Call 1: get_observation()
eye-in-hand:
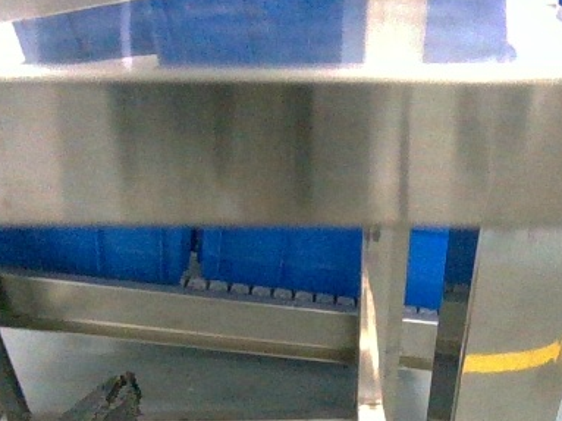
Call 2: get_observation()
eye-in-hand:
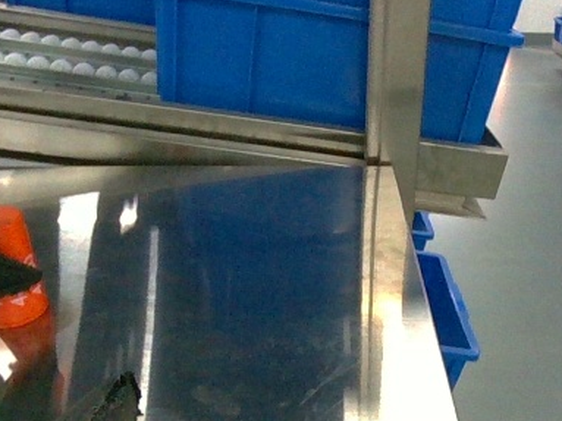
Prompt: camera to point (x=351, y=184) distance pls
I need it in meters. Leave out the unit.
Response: 0.704

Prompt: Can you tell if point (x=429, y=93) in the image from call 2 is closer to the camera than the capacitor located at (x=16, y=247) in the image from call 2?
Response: No.

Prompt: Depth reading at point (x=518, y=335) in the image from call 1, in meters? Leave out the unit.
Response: 0.182

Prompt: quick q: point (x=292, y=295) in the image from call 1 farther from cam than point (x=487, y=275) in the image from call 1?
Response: Yes.

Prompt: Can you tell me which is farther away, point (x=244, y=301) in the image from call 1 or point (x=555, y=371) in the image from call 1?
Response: point (x=244, y=301) in the image from call 1

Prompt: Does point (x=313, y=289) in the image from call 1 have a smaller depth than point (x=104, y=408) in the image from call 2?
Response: No.

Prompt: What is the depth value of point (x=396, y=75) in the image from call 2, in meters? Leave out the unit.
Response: 0.690

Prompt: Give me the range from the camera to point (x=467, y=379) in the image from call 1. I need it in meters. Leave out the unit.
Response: 0.190

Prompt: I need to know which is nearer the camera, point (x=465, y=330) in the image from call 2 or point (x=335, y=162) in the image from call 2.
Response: point (x=335, y=162) in the image from call 2

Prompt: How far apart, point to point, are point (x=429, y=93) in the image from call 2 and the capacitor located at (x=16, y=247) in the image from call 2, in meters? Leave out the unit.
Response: 0.552

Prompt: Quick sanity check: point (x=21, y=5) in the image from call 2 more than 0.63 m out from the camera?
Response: Yes.

